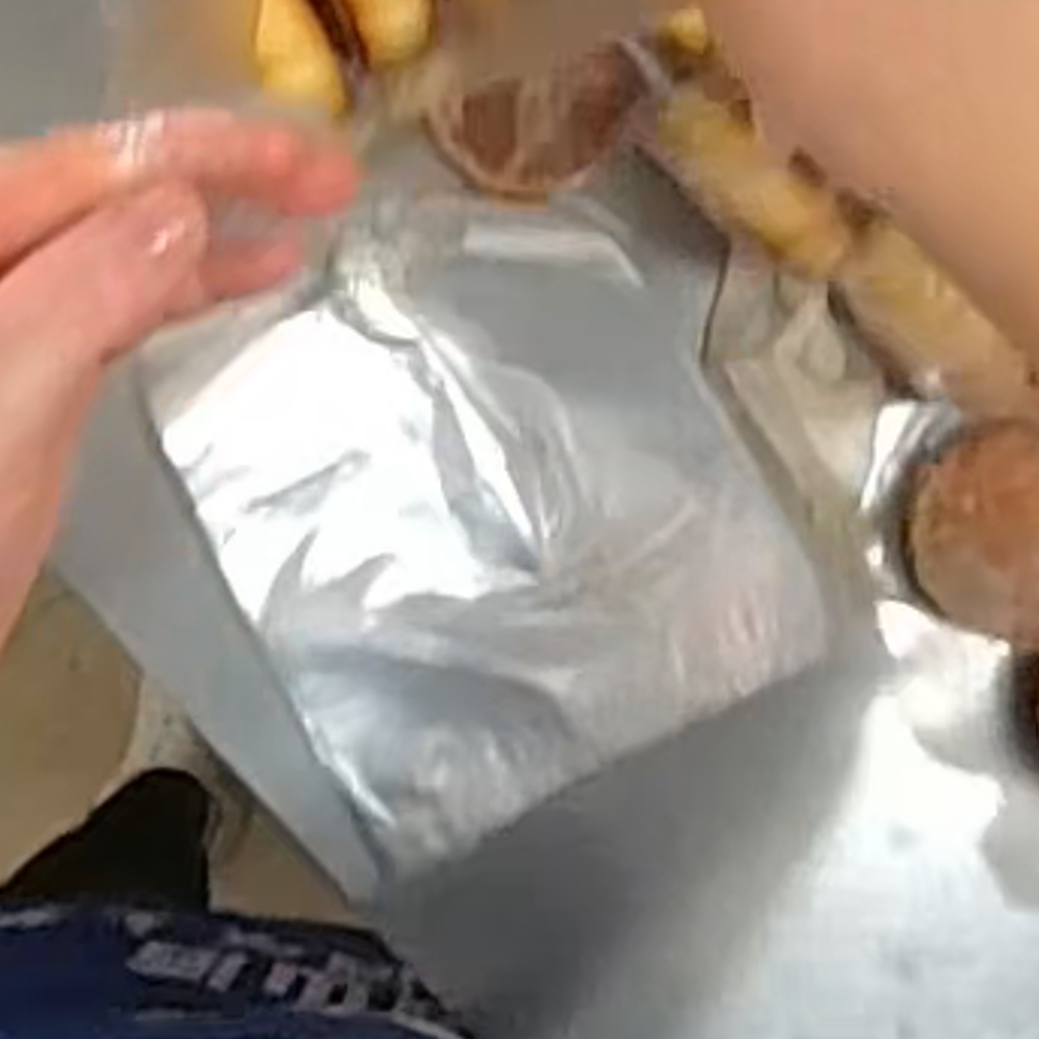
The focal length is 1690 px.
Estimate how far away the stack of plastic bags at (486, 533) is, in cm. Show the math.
Endpoints: (362, 207), (653, 747)
Physical span ≈ 21.4 cm
Apparent span = √((653 - 362)² + (747 - 207)²) = 613 px
Distance from the camera = focal length · physical span / apparent span = 1690 · 21.4 / 613 = 59.0 cm
